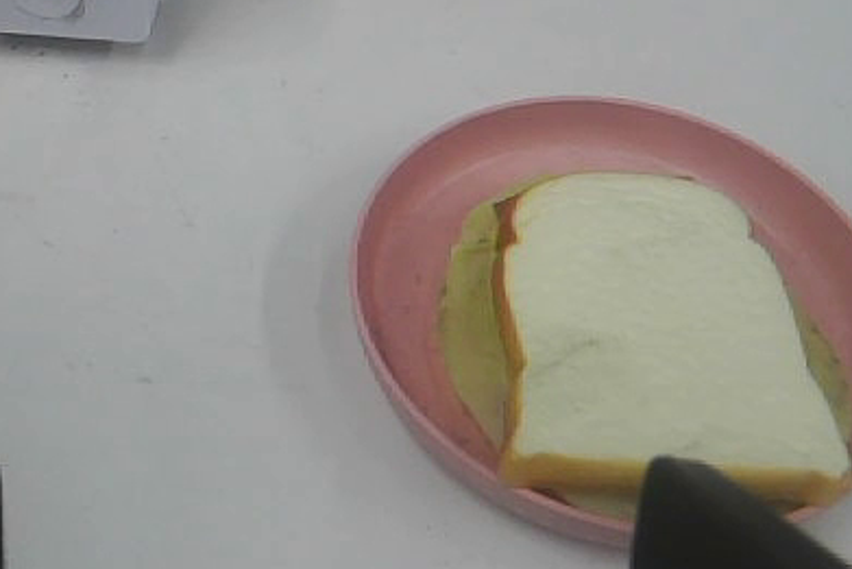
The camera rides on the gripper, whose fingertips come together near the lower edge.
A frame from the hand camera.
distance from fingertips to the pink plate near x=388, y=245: 334 millimeters
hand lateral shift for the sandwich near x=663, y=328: right: 124 millimeters
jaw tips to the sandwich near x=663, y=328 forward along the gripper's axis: 242 millimeters
